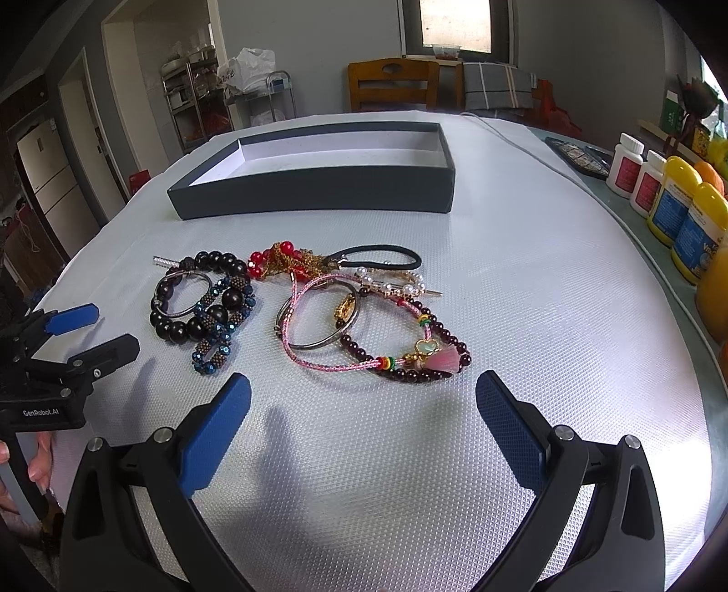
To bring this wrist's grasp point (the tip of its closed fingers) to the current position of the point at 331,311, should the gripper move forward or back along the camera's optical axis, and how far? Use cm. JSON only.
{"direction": "forward", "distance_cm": 3.0}

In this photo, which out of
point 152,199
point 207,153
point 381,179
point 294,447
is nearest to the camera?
point 294,447

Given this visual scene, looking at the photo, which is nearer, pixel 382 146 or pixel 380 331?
pixel 380 331

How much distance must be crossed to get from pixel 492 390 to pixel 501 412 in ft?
0.03

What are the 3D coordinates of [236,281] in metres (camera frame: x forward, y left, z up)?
(0.163, 0.078, 0.011)

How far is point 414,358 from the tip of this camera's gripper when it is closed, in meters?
0.03

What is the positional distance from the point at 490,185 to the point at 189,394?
317mm

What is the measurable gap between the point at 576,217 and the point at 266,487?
1.072 ft

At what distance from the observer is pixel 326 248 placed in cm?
20.0

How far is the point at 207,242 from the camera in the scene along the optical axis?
0.23 metres

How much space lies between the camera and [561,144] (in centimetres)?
36.1

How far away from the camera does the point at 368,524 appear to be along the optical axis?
8.4 cm

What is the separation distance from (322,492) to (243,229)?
0.22 meters

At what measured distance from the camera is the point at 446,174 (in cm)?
19.2

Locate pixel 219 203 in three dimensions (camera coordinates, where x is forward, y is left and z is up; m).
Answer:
(0.246, 0.143, 0.096)

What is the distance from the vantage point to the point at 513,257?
179 mm

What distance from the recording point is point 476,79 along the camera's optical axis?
0.79m

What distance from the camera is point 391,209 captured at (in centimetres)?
22.8

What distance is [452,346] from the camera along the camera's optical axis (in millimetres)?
123

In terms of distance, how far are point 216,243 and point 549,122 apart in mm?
1213

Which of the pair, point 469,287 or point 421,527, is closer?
point 421,527

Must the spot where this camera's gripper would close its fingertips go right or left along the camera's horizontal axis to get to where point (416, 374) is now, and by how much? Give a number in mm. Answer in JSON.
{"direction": "right", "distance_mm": 25}

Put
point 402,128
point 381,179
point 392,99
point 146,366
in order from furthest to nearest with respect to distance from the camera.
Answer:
point 392,99 → point 402,128 → point 381,179 → point 146,366

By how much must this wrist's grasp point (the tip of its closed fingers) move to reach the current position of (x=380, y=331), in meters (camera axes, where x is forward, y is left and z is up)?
(0.018, -0.009, 0.019)

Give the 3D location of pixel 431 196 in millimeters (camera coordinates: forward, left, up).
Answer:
(211, -57, 82)

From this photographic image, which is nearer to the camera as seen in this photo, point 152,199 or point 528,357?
point 528,357

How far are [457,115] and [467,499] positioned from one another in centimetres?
65.5
